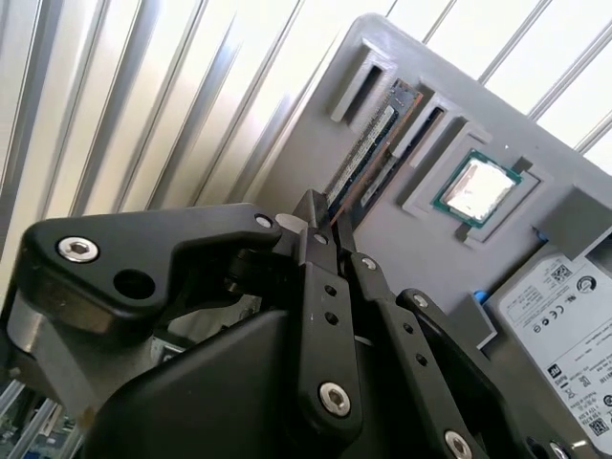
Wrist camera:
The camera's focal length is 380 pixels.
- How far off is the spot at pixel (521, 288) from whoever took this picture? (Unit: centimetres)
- about 23.6 cm
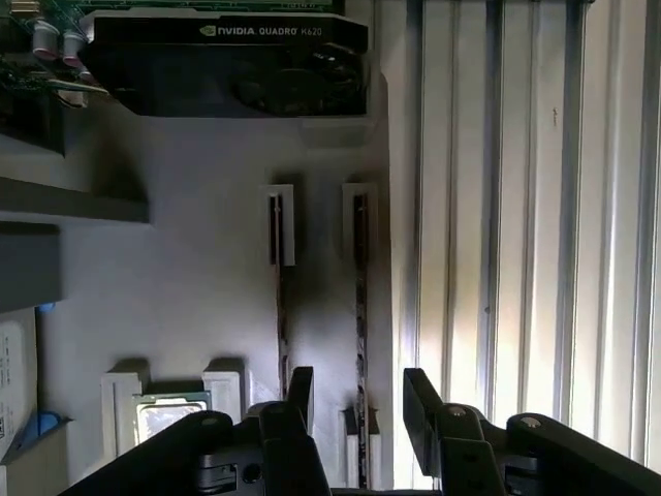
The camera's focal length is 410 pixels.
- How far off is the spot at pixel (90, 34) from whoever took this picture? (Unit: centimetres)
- about 12.5 cm
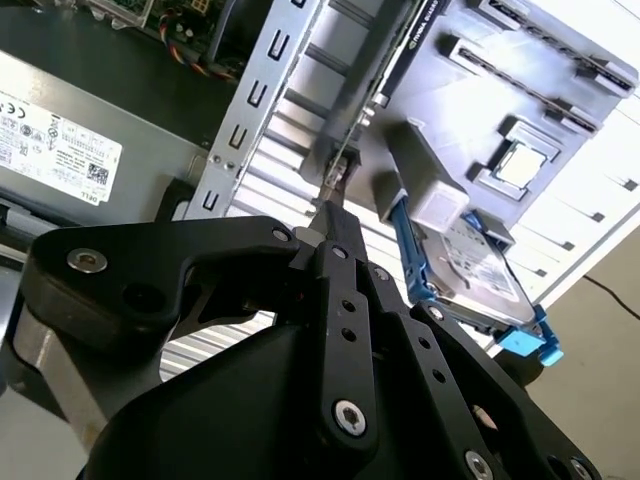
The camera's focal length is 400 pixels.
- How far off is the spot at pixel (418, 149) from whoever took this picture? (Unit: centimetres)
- about 29.0 cm
